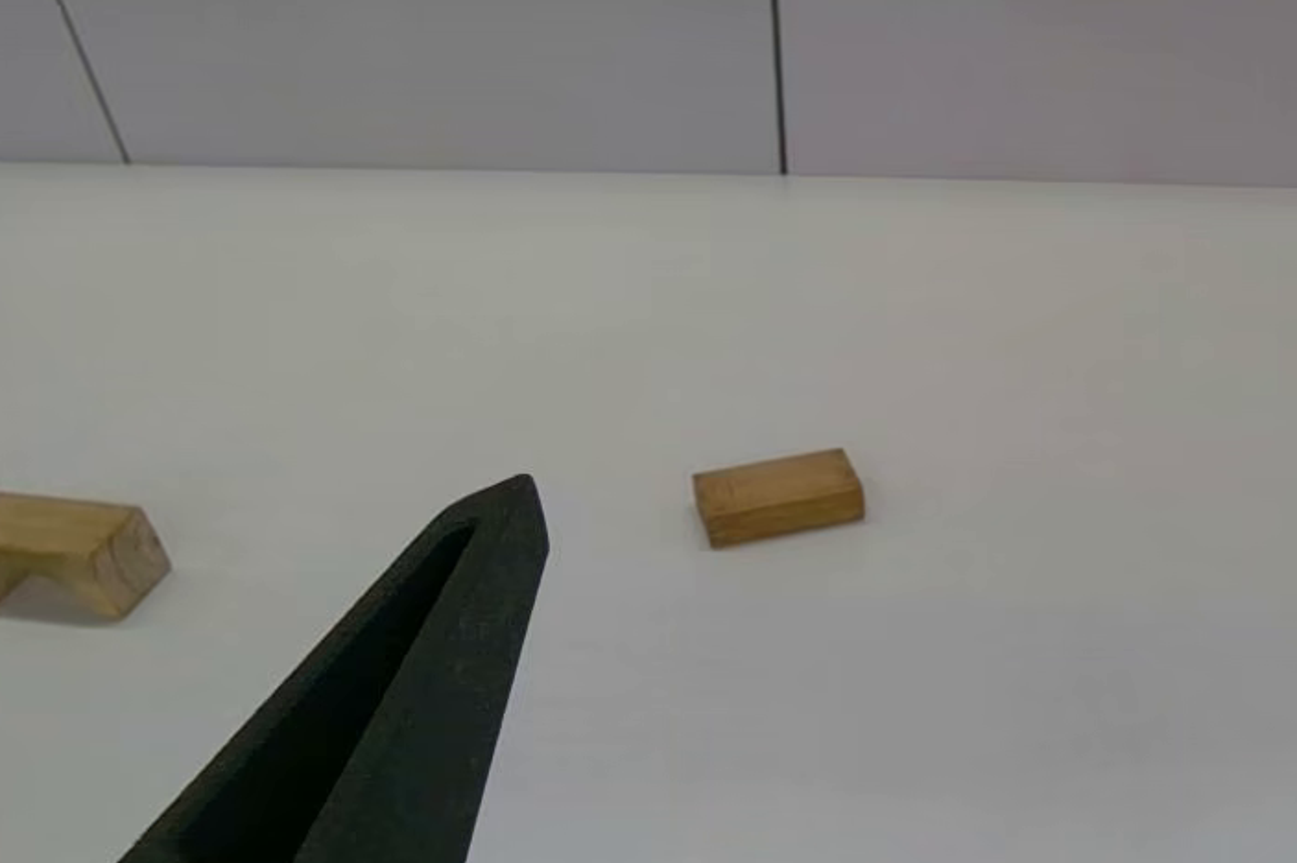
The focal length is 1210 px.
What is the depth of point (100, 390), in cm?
53.1
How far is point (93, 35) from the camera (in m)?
0.654
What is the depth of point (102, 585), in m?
0.416
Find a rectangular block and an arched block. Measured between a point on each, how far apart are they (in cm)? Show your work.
Rectangular block: at (779, 498), depth ~ 44.7 cm
Arched block: at (48, 552), depth ~ 40.9 cm
Gap in the image plane ~ 26.0 cm
Depth gap = 44.7 - 40.9 = 3.8 cm
Total distance = sqrt(gap in the image plane**2 + depth gap**2) = sqrt(26.0**2 + 3.8**2) = 26.3 cm
